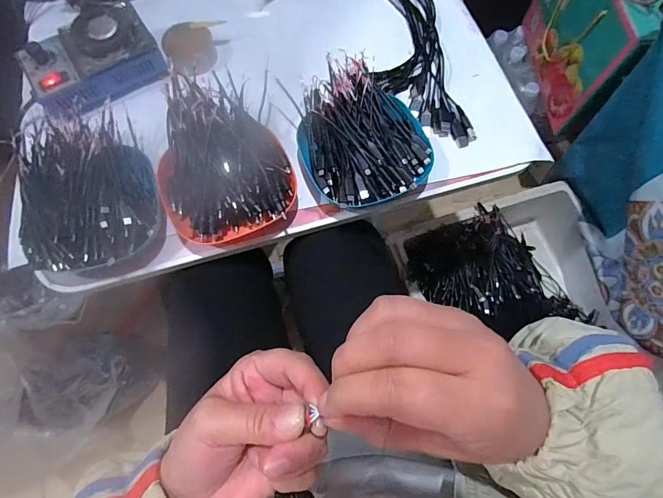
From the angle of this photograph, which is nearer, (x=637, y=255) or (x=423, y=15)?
(x=423, y=15)

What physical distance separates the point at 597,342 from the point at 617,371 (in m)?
0.024

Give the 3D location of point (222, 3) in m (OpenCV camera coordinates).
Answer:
(-0.159, -0.357, 0.547)

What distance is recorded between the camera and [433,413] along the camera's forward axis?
151 mm

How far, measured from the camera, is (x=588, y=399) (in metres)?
0.203

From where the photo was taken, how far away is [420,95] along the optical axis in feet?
1.535

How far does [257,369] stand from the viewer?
0.228 metres

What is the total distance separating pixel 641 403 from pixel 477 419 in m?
0.105

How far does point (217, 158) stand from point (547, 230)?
0.835 m

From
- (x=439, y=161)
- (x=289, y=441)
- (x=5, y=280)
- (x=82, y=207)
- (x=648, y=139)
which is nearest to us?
(x=289, y=441)

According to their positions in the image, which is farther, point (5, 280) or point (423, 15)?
point (5, 280)

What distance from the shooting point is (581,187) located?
777mm

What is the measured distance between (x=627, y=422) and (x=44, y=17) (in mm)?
773

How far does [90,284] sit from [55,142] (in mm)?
163

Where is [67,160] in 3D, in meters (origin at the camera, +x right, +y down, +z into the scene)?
(-0.282, -0.095, 0.402)

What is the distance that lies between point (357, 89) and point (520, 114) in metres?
0.208

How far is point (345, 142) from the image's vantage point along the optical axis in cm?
41.3

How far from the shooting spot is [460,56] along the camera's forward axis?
0.495 metres

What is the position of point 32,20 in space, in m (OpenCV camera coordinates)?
(-0.418, -0.319, 0.526)

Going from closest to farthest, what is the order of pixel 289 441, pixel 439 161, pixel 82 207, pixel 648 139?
pixel 289 441 → pixel 82 207 → pixel 439 161 → pixel 648 139

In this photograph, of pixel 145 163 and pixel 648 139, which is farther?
pixel 648 139

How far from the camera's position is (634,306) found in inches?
26.65

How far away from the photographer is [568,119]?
74.9 centimetres
